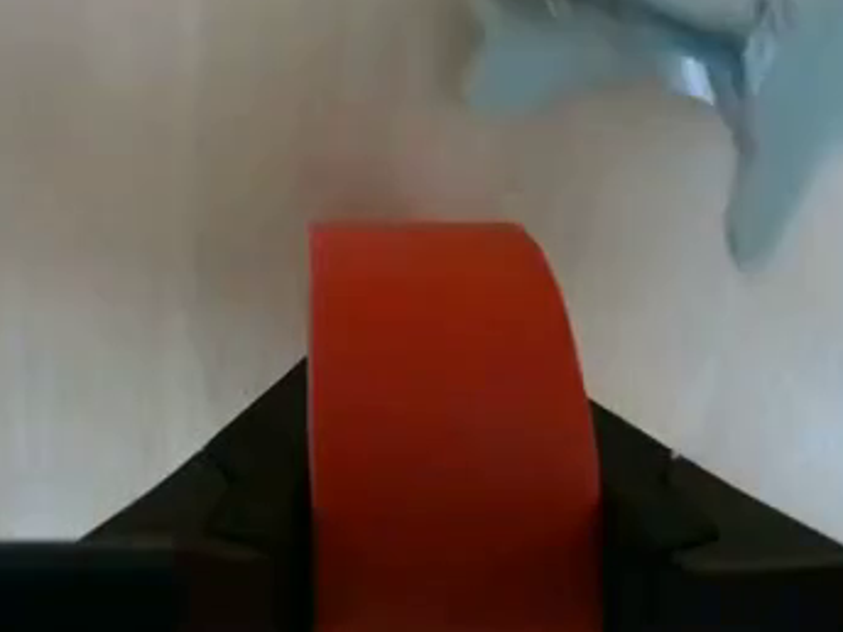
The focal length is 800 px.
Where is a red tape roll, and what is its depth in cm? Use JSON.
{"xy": [457, 474], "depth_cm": 6.7}
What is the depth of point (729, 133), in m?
0.130
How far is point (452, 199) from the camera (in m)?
0.127
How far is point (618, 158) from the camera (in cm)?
12.8
